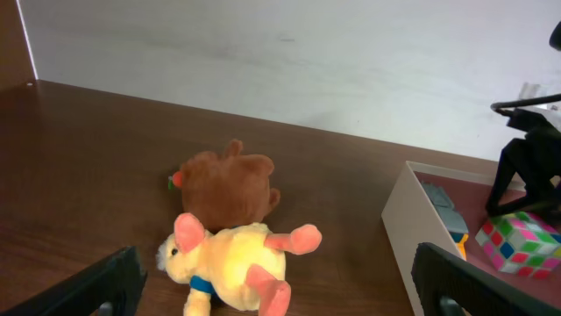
If the picture were gradually cropped from its left side, which of the cube at 519,240 or the yellow plush at 230,262 would survive longer?
=> The cube
If a cloth were dragged sideways across the view toward the right, which would be the final one it met, the brown plush at 229,197 or the cube at 519,240?
=> The cube
Which way, left or right, should a helper shove the brown plush at 229,197, as seen by the camera, so the gap between it and the gripper shrinks?
=> Right
To stretch a string straight from the camera to one object, which needs the shorter string, the cube at 519,240 or the yellow plush at 230,262?
=> The yellow plush
